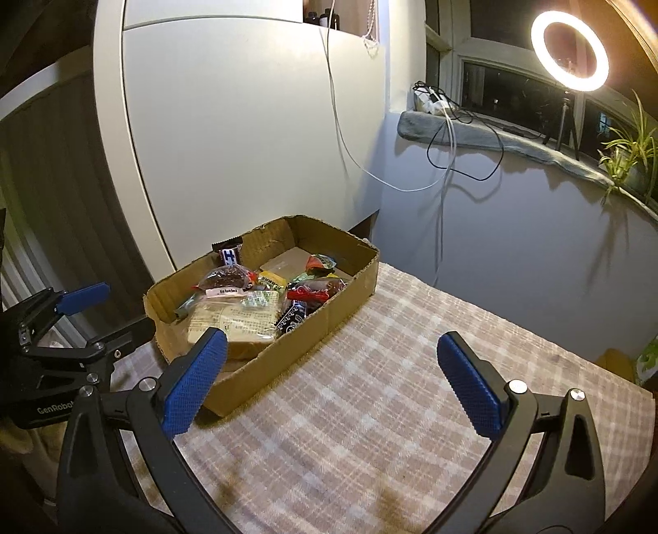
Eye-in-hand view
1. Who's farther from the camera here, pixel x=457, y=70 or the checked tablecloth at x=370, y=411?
pixel x=457, y=70
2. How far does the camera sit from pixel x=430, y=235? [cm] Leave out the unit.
72.7
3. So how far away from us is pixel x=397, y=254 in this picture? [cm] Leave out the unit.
84.6
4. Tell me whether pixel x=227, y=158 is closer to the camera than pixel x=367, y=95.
yes
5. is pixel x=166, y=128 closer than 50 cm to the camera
yes
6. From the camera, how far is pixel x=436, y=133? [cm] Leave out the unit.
55.4
